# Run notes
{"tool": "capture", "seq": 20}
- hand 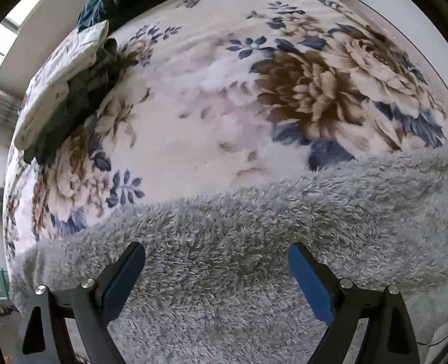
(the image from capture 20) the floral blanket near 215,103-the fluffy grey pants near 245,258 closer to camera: the fluffy grey pants
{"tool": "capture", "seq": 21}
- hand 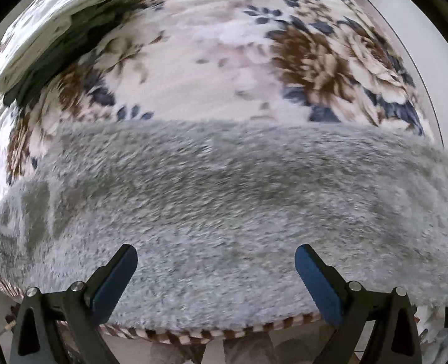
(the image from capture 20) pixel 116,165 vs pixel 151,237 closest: pixel 151,237
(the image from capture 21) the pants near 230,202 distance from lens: 0.189 metres
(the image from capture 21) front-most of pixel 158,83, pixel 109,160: pixel 109,160
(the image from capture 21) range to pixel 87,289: 0.053 metres
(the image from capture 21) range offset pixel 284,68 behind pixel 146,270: 0.035 metres
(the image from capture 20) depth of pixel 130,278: 0.083 metres
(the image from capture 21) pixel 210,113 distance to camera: 0.214 metres
